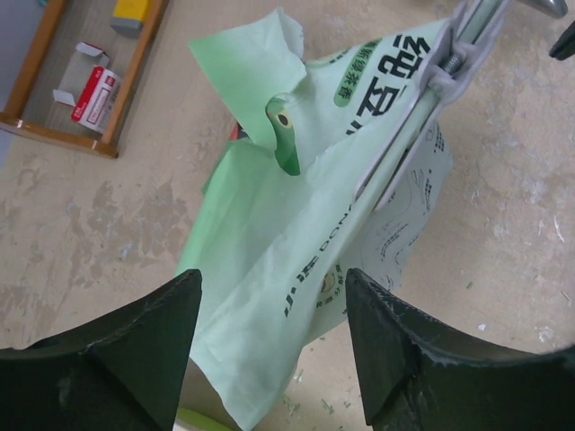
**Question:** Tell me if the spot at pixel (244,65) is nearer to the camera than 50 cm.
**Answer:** Yep

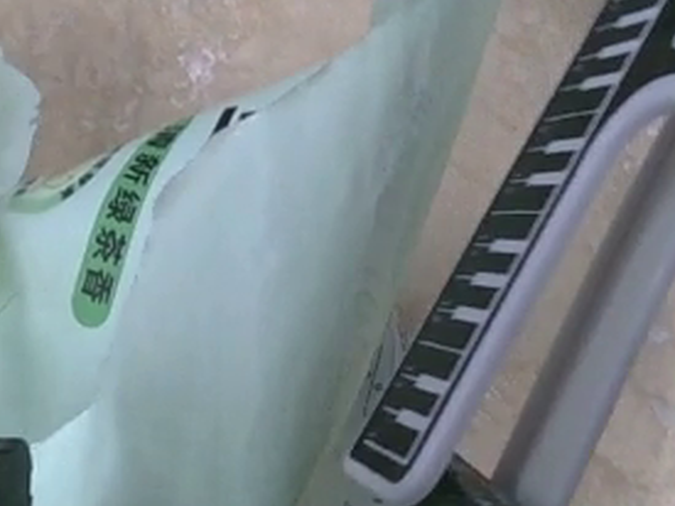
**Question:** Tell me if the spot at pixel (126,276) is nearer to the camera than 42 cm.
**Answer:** Yep

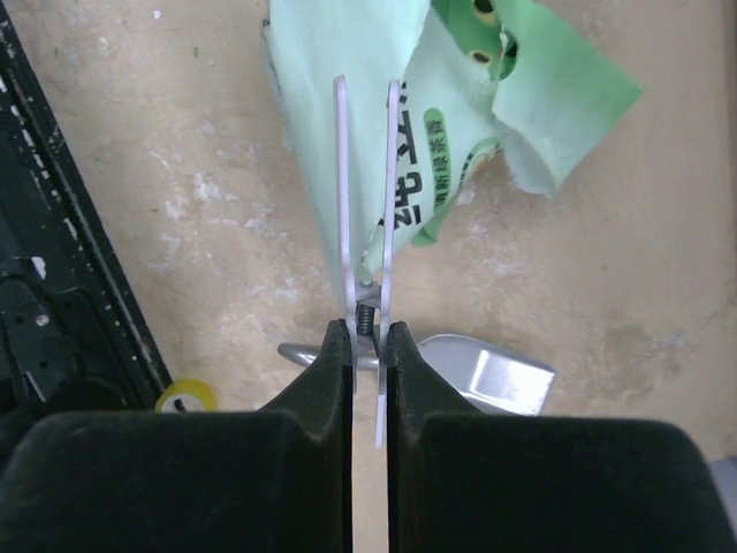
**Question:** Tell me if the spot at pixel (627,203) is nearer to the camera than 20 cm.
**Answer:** Nope

